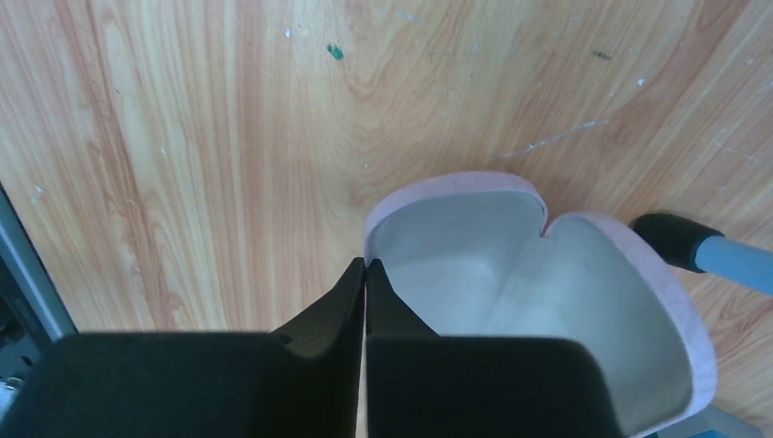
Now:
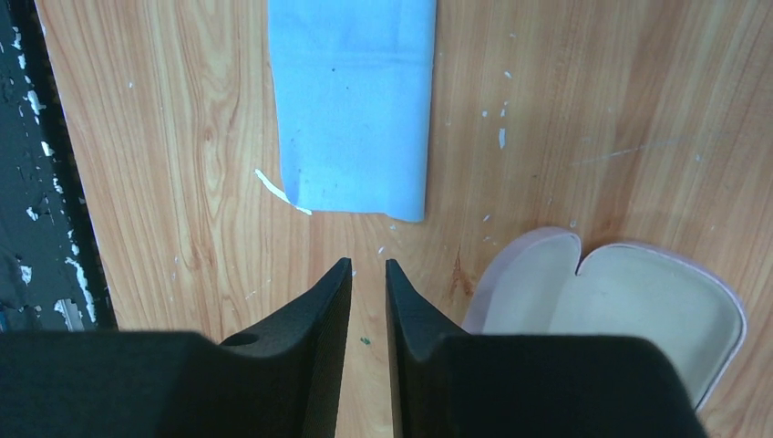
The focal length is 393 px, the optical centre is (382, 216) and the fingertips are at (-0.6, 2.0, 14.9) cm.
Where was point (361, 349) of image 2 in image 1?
[327, 66]
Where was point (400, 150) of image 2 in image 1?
out of view
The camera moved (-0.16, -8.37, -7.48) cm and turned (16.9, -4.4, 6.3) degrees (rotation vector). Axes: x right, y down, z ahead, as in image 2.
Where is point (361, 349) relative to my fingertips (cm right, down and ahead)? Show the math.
Match in image 1: (327, 66)
Lens distortion: small
Without the rotation = (327, 66) rotated by (-16.9, 4.4, -6.3) degrees = (351, 194)
Disparity in y = 194 - 349 = -155 px
Pixels from centre = 194 - 216 = -22 px
Depth = (focal length · move down - pixels from centre · move ahead) / disparity = (393 · (-8.37) - (-22) · (-7.48)) / (-155) = (-3289.41 - 164.56) / (-155) = -3453.97 / (-155) = 22.3 cm
Right of the camera = (x - centre x) · depth / focal length = (361 - 382) · 22.3 / 393 = -1.2 cm
Down from the camera = (y - centre y) · depth / focal length = (349 - 216) · 22.3 / 393 = 7.5 cm
Offset = (right, down, depth) - fingertips = (-1.2, 7.5, 22.3) - (-0.6, 2.0, 14.9) = (-0.6, 5.5, 7.4) cm
If I closed now, would that point be between the fingertips? no
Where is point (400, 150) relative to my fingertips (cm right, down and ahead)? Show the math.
Match in image 1: out of view, so can't triangulate
Estimated depth ≈ 17.8 cm
Right of the camera = (x - centre x) · depth / focal length = (400 - 382) · 17.8 / 393 = 0.8 cm
Down from the camera = (y - centre y) · depth / focal length = (150 - 216) · 17.8 / 393 = -3.0 cm
Offset = (right, down, depth) - fingertips = (0.8, -3.0, 17.8) - (-0.6, 2.0, 14.9) = (1.4, -5.0, 2.9) cm
If I closed now, would that point be between the fingertips? no
